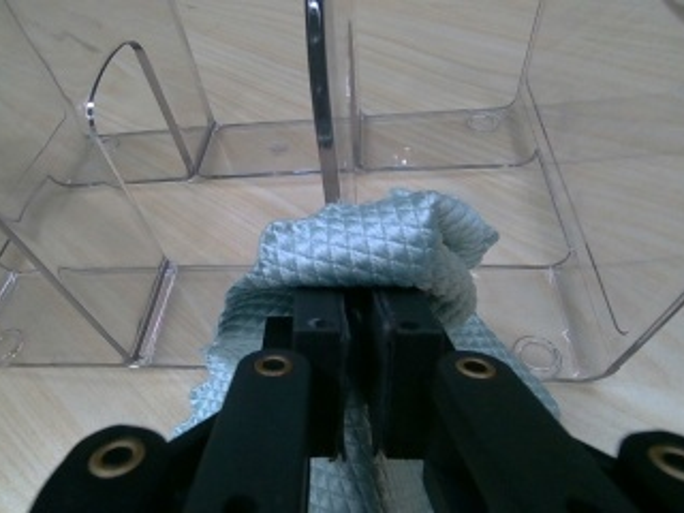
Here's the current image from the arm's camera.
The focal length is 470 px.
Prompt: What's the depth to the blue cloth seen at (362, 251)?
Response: 9.0 cm.

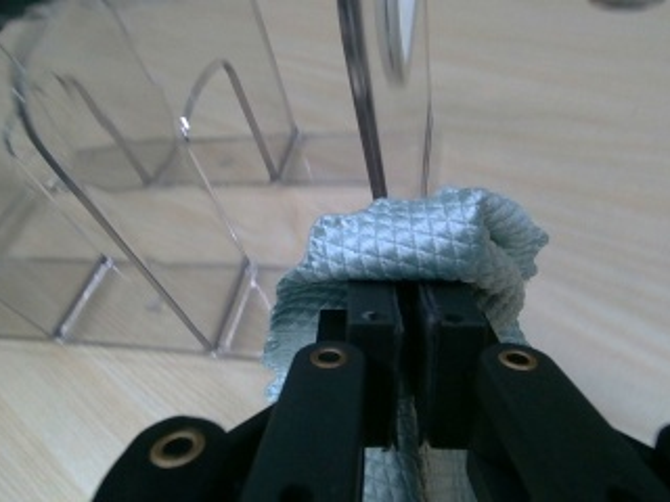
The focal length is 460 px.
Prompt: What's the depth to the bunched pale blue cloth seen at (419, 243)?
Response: 8.6 cm.

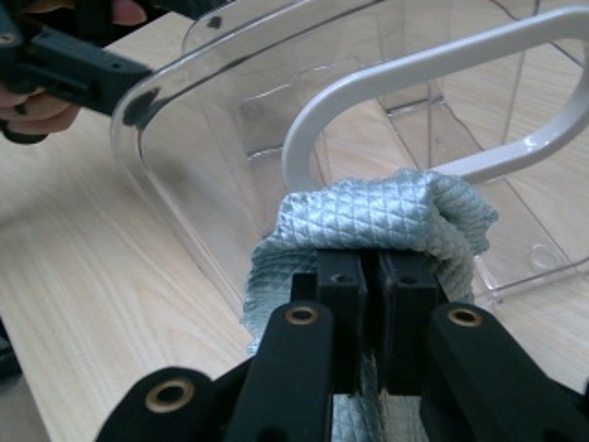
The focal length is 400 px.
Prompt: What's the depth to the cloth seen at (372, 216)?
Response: 8.5 cm.

